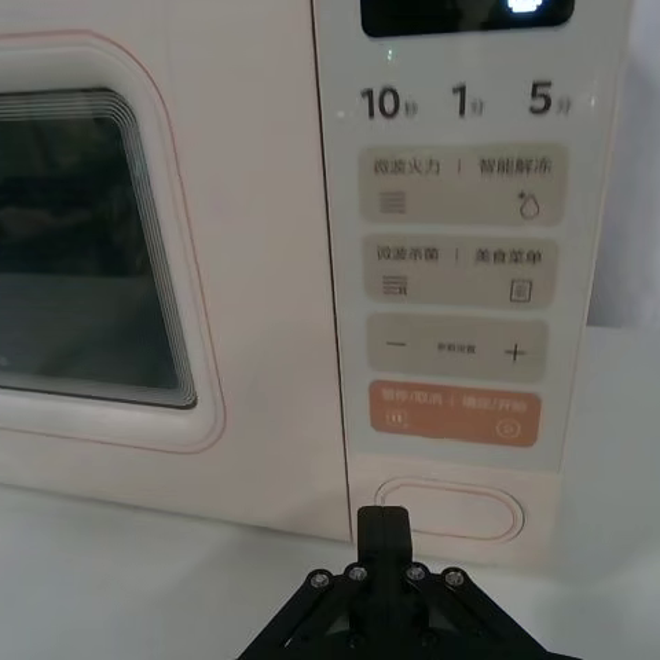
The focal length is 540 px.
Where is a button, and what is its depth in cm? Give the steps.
Location: (458, 347)
Edges: (368, 342), (545, 352)
Span in the image = sqrt((545 - 368)^2 + (352 - 342)^2) = 177 px
Physical span ≈ 5.8 cm
Distance = focal length * physical span / span in the image = 540 * 5.8 / 177 = 17.7 cm
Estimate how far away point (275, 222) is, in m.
0.18
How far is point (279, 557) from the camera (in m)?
0.25
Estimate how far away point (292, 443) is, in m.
0.22
